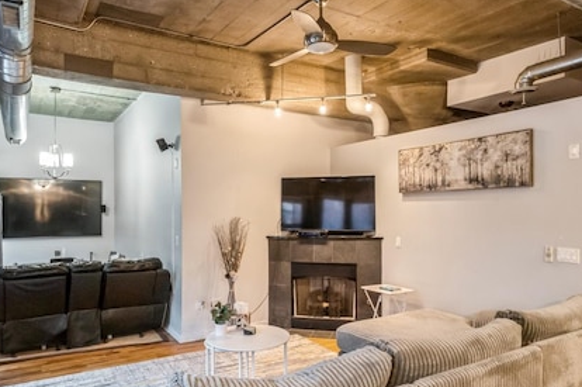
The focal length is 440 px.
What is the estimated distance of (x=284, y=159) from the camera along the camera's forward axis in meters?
5.98

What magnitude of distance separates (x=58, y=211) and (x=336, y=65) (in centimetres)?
575

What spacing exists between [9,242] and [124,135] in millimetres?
2792

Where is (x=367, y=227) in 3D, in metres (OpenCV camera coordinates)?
(0.96, 0.44, 5.56)

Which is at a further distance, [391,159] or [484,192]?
[391,159]

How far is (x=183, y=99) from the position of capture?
17.0ft

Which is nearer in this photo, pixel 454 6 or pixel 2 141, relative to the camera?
pixel 454 6

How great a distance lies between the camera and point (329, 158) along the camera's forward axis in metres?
6.41

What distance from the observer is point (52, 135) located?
8075 millimetres

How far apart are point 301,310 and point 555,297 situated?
2.97 metres

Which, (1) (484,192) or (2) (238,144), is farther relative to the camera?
(2) (238,144)

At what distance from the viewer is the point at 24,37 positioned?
10.2ft

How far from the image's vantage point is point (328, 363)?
6.00ft

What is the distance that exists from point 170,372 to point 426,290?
287 centimetres

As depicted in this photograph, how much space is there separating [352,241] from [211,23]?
9.83 ft

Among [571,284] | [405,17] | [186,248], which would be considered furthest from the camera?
[186,248]

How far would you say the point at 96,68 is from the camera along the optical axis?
4192 millimetres

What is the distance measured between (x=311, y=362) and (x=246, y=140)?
9.28ft

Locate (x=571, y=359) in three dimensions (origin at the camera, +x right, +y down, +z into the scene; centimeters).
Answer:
(161, 96, 253)

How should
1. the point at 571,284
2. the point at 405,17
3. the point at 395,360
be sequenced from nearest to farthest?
1. the point at 395,360
2. the point at 571,284
3. the point at 405,17

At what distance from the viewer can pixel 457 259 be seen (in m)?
4.59

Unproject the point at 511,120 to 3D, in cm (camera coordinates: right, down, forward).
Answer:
(201, -66, 416)

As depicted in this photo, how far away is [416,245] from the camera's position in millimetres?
5066
